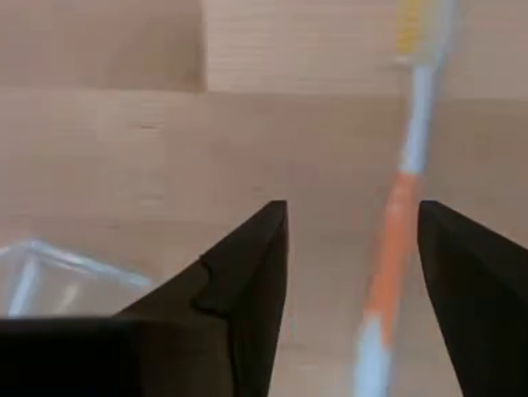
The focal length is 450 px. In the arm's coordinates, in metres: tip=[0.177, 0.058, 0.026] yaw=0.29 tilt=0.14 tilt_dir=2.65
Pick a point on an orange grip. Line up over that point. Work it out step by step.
Orange grip: at (392, 238)
Going straight down, the gripper lands at: (361, 169)
Gap right in the image: about 0.012 m
Gap up in the image: about -0.023 m
Image right, in the arm's axes = (cos(yaw), sin(yaw)) = (cos(0.29), sin(0.29)) = (0.958, 0.286)
Image up, in the arm's axes = (-sin(yaw), cos(yaw)) = (-0.286, 0.958)
Move = gap right * image right + gap up * image up = 0.012 * (0.958, 0.286) + (-0.023) * (-0.286, 0.958) = (0.018, -0.019) m
New position = tip + move = (0.177, 0.058) + (0.018, -0.019) = (0.195, 0.039) m
Length of the move = sqrt(0.018^2 + (-0.019)^2) = 0.026 m
Lined up before moving (within 0.02 m)? 0.026 >= 0.02, so no
